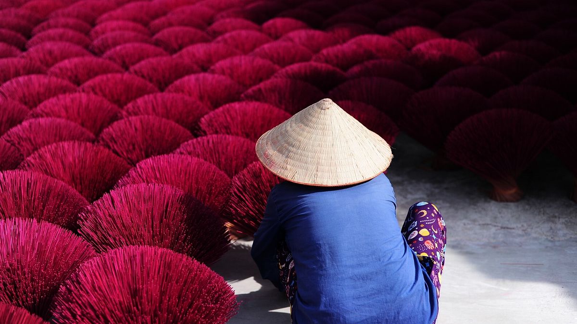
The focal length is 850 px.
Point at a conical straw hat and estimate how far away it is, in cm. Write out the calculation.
Pixel: (323, 148)
Endpoints: (256, 143), (391, 152)
Span in the image = √((391 - 256)² + (152 - 143)²) = 135 px
True span ≈ 41.4 cm
Depth = focal length × true span / span in the image = 850 × 41.4 / 135 = 260.7 cm
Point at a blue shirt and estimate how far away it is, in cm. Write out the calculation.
Pixel: (344, 255)
Endpoints: (268, 201), (434, 317)
Span in the image = √((434 - 268)² + (317 - 201)²) = 203 px
True span ≈ 58.9 cm
Depth = focal length × true span / span in the image = 850 × 58.9 / 203 = 246.6 cm
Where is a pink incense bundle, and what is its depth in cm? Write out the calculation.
Pixel: (145, 289)
Endpoints: (58, 291), (233, 291)
Span in the image = 233 - 58 = 175 px
True span ≈ 49.5 cm
Depth = focal length × true span / span in the image = 850 × 49.5 / 175 = 240.4 cm
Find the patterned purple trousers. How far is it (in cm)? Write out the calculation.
Pixel: (416, 235)
Endpoints: (280, 274), (446, 234)
Span in the image = √((446 - 280)² + (274 - 234)²) = 171 px
True span ≈ 55.1 cm
Depth = focal length × true span / span in the image = 850 × 55.1 / 171 = 273.9 cm
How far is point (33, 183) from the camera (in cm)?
299.9
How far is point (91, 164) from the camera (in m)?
3.31
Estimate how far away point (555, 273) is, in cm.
310.2
